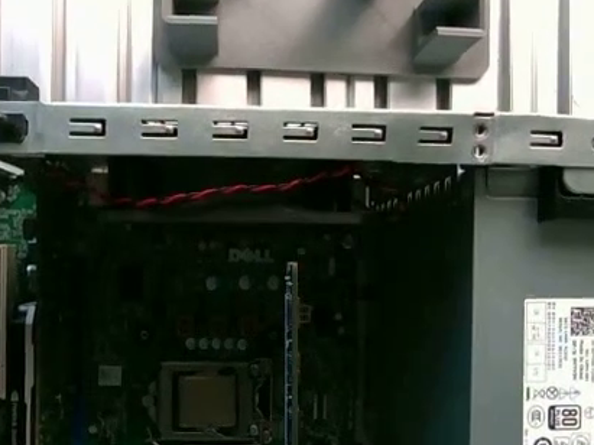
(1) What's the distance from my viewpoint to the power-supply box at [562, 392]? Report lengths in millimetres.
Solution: 205 millimetres
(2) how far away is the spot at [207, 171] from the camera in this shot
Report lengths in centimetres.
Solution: 19.5 centimetres
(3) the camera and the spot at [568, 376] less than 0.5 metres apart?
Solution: yes
